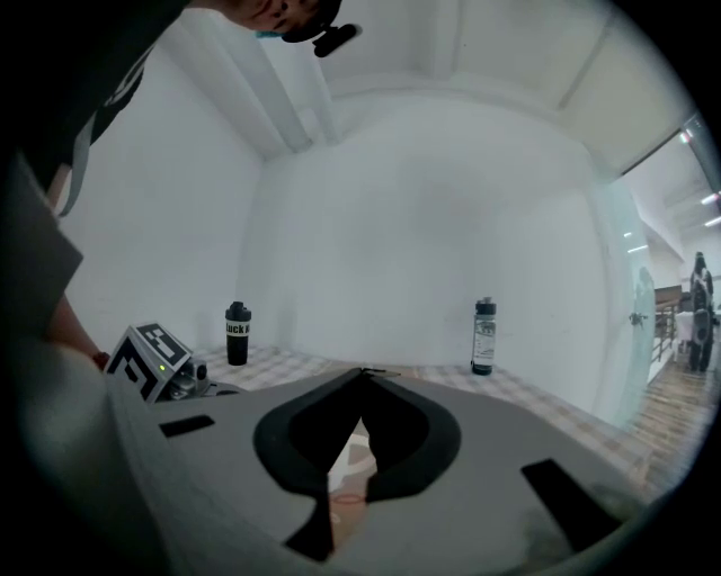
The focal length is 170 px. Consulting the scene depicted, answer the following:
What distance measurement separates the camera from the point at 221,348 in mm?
589

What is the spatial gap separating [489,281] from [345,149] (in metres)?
0.956

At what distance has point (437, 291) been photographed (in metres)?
0.613

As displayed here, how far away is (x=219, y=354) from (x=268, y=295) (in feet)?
1.111

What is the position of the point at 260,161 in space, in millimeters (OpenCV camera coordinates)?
(-645, -793, 853)

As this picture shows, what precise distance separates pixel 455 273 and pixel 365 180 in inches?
22.74

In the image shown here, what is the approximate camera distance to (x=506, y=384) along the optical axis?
1.192 feet

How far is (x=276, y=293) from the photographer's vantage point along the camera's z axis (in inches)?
28.94

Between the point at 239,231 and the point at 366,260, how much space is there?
2.368ft

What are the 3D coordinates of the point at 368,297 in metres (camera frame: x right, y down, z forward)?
(0.031, 0.052, 0.656)

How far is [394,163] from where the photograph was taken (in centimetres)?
70.6

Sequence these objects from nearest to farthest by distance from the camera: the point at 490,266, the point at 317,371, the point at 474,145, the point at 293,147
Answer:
the point at 317,371
the point at 490,266
the point at 474,145
the point at 293,147

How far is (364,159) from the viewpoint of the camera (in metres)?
0.739

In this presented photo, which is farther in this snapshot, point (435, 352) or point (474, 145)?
point (474, 145)

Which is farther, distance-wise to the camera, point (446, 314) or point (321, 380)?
point (446, 314)

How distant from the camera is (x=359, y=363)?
612 mm

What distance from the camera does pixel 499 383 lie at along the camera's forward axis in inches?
15.00
